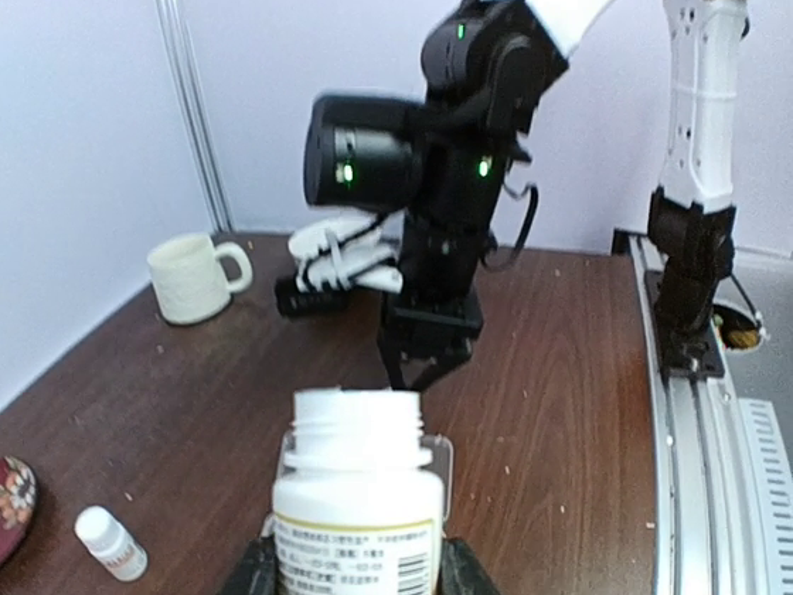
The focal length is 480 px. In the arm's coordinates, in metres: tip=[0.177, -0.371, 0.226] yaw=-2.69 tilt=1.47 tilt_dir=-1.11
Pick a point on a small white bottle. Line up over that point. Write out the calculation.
Small white bottle: pixel (102, 534)
Spot straight below the gripper: (357, 563)
Gap right in the image: about -0.201 m
Gap up in the image: about 0.106 m
Image right, in the arm's axes = (cos(yaw), sin(yaw)) = (cos(-2.69), sin(-2.69)) = (-0.900, -0.436)
Image up, in the arm's axes = (-sin(yaw), cos(yaw)) = (0.436, -0.900)
Move = gap right * image right + gap up * image up = -0.201 * (-0.900, -0.436) + 0.106 * (0.436, -0.900) = (0.227, -0.008) m
Target = tip + move = (0.177, -0.371) + (0.227, -0.008) = (0.404, -0.379) m
Length of the move = sqrt(0.227^2 + (-0.008)^2) = 0.227 m
Lined up to begin with (within 0.02 m)? 0.227 >= 0.02, so no
